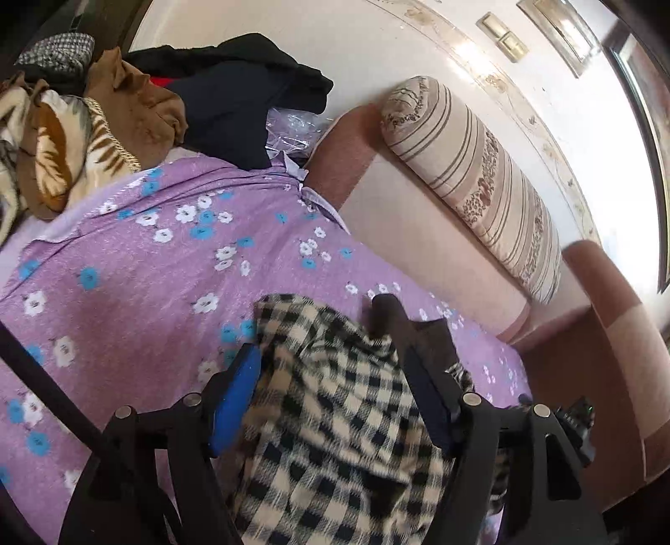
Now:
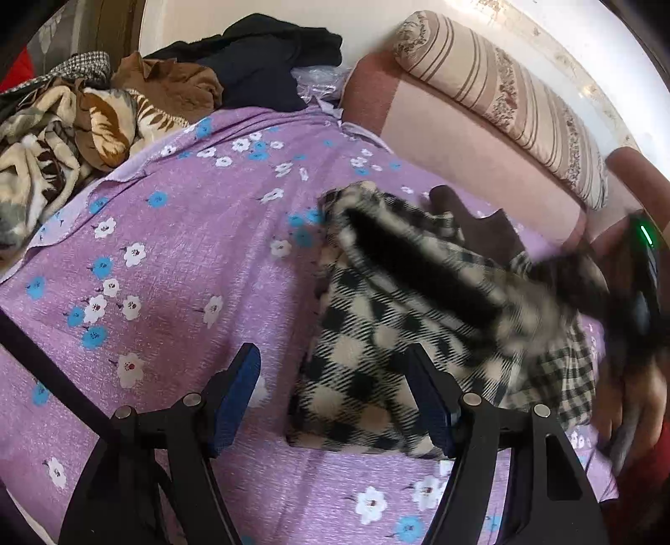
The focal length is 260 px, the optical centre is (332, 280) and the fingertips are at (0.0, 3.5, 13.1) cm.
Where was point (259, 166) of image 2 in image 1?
[200, 248]
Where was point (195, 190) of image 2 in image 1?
[127, 273]
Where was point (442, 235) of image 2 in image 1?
[376, 356]
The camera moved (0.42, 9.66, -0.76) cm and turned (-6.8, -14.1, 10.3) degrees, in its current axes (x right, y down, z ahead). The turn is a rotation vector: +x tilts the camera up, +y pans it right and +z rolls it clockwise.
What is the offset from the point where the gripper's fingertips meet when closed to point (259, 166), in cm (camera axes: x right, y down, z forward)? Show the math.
Match in image 1: (200, 248)
Lens distortion: too large to triangulate
Estimated depth ≈ 29.6 cm
Right of the camera ≈ -9.2 cm
Down from the camera ≈ -14.3 cm
Offset = (right, down, depth) − fingertips = (-9.2, -14.3, 29.6) − (0.0, 3.5, 13.1) = (-9.2, -17.8, 16.5) cm
Between the fingers? no
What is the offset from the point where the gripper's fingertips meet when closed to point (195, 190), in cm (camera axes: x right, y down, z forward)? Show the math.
Match in image 1: (127, 273)
Lens distortion: too large to triangulate
Estimated depth ≈ 23.8 cm
Right of the camera ≈ -14.7 cm
Down from the camera ≈ -9.6 cm
Offset = (right, down, depth) − fingertips = (-14.7, -9.6, 23.8) − (0.0, 3.5, 13.1) = (-14.7, -13.1, 10.7) cm
Between the fingers? no
